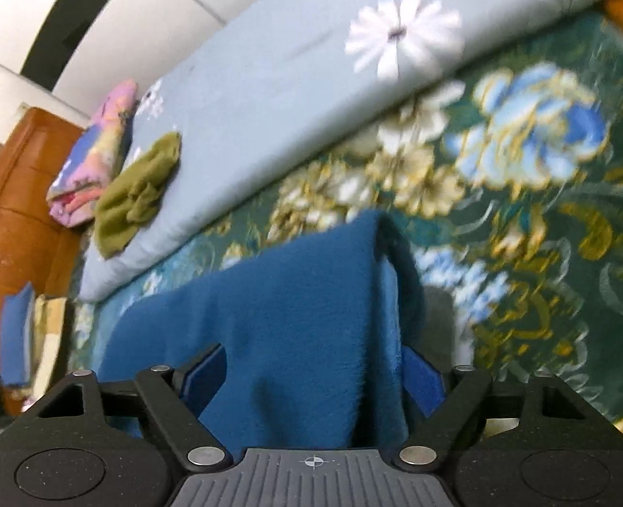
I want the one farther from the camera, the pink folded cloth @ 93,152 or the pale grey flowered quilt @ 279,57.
The pink folded cloth.
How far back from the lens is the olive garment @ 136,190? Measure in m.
0.769 m.
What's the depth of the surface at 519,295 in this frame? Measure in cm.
28.3 cm.
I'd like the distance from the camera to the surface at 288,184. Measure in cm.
57.2 cm.
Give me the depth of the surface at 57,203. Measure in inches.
53.5 in.
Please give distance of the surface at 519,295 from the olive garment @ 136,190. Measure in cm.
79.5 cm.
